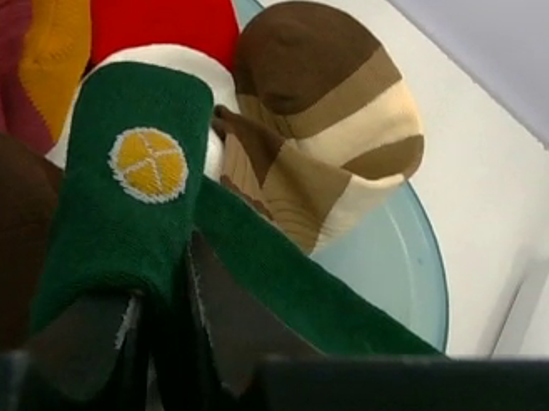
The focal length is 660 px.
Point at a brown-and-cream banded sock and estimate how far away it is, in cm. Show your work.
Location: (324, 137)
Edges: (238, 50), (384, 196)
Apparent size = √((384 − 238)² + (196 − 50)²) = 206 px
Actual size ≈ 8.4 cm
Distance from the camera = focal length × actual size / apparent size = 660 × 8.4 / 206 = 26.9 cm
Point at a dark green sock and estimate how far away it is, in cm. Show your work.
Location: (142, 116)
Edges: (60, 191), (192, 220)
Apparent size = √((192 − 60)² + (220 − 191)²) = 135 px
Actual size ≈ 2.5 cm
Distance from the camera = focal length × actual size / apparent size = 660 × 2.5 / 135 = 12.2 cm
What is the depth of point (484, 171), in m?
0.442
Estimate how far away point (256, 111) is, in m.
0.271
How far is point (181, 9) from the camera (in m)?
0.266
